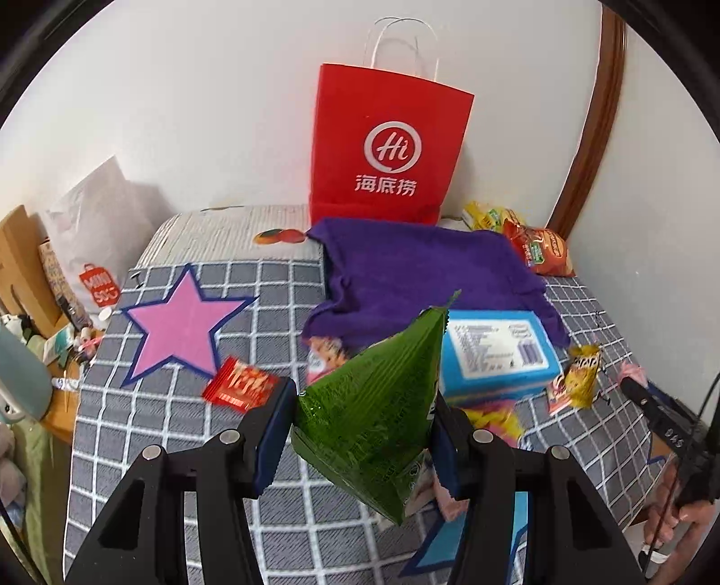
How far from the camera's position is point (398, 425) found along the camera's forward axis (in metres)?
0.083

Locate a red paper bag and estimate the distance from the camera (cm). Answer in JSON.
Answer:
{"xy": [387, 149], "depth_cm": 34.7}

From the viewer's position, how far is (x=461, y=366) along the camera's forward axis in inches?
8.75

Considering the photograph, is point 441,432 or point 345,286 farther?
point 345,286

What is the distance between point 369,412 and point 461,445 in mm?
31

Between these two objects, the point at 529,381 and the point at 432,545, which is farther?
the point at 529,381

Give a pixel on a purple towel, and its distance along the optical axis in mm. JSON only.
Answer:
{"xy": [419, 275], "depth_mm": 386}

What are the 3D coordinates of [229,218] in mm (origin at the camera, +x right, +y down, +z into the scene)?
(-224, -170, 441)

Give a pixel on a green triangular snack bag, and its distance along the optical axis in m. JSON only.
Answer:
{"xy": [374, 405], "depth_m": 0.084}

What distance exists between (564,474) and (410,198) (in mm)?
433

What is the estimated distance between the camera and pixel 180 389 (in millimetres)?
224

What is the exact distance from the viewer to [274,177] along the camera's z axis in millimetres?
456

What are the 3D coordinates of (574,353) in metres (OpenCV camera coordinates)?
(0.307, 0.056, 0.294)

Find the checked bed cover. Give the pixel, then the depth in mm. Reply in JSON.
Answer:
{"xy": [189, 405], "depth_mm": 214}

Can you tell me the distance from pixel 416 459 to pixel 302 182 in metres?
0.504

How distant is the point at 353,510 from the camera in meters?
0.178

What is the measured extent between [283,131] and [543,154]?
0.602 meters

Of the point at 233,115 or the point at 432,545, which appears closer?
the point at 432,545

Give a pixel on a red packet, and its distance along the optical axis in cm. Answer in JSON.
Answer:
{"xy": [239, 385], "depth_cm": 22.1}

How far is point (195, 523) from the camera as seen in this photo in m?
0.142

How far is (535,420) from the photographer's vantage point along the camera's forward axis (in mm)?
249

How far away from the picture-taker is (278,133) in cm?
39.5

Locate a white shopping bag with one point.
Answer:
[90,234]
